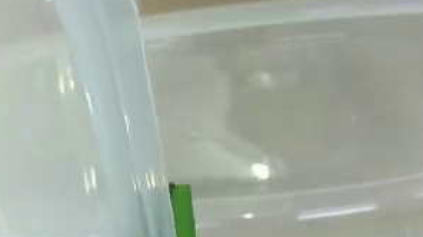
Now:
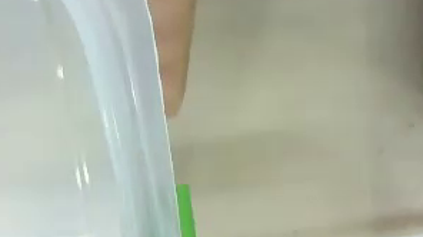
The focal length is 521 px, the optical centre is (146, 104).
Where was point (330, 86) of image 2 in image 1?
out of view
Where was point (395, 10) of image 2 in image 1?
out of view
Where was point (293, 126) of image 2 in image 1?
out of view
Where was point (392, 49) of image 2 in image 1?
out of view
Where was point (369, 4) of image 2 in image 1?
out of view
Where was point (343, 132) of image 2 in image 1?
out of view
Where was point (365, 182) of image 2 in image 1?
out of view
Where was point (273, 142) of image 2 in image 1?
out of view
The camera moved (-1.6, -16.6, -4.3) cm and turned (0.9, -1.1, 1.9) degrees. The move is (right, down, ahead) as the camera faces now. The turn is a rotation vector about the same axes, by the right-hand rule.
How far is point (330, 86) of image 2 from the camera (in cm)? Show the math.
Same point in image 1: out of view, so can't triangulate
Depth ≈ 30.4 cm
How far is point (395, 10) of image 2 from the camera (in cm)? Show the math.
Same point in image 1: out of view, so can't triangulate
Depth ≈ 28.1 cm
